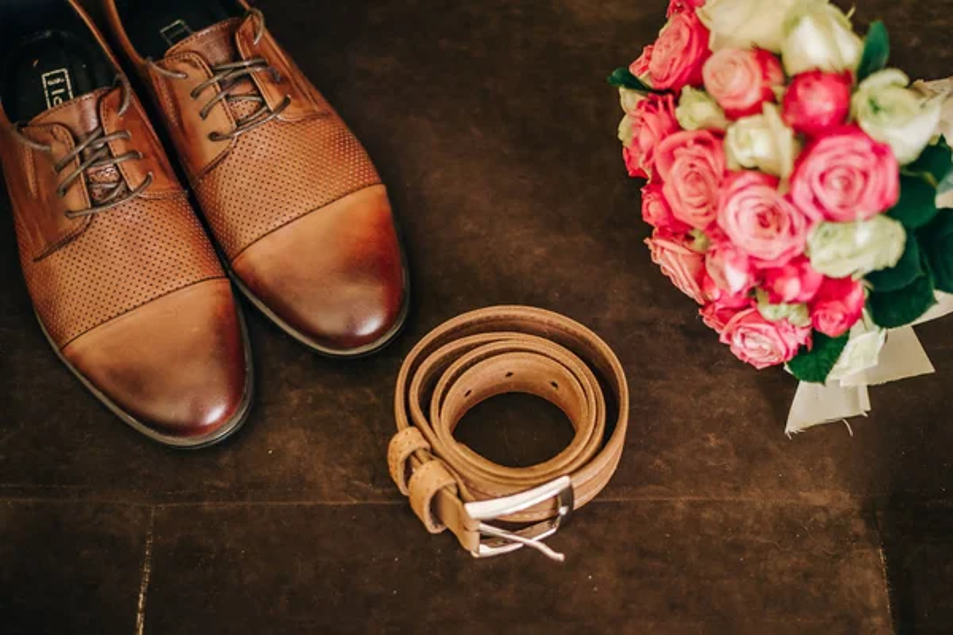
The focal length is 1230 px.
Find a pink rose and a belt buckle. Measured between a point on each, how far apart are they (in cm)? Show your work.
Pink rose: at (845, 177), depth: about 46.1 cm
Belt buckle: at (528, 534), depth: about 58.4 cm
Offset across the image: about 19.3 cm
Depth offset = 58.4 - 46.1 = 12.3 cm
Straight-line distance = sqrt(offset across the image^2 + depth offset^2) = sqrt(19.3^2 + 12.3^2) = 22.9 cm
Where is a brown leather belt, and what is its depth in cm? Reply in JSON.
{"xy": [483, 377], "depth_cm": 61.7}
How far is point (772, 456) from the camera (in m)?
0.63
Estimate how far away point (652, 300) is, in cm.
66.5
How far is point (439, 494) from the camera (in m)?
0.56
